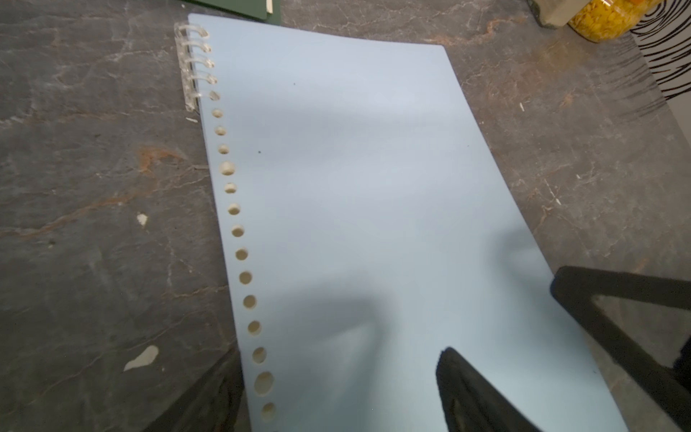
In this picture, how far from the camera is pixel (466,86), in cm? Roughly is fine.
21
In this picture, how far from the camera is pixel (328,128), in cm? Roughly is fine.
14
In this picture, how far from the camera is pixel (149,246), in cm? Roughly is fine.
11
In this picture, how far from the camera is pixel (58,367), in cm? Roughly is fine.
9
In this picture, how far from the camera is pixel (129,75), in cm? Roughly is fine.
12
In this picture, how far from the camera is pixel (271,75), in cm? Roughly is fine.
14
